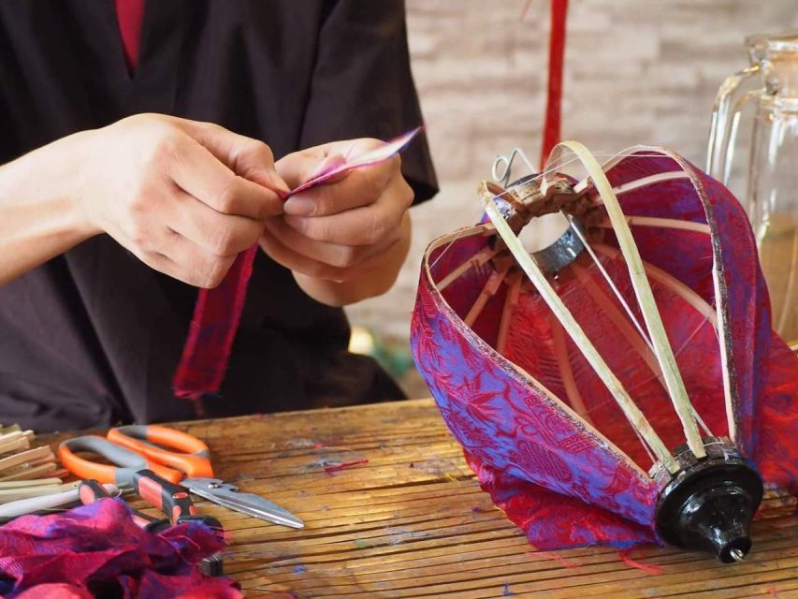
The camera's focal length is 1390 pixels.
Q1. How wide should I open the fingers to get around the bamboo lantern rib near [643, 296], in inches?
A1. 0.4 inches.

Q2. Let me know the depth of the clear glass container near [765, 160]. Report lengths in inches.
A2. 42.4 inches.

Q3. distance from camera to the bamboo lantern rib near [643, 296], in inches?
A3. 32.3 inches.

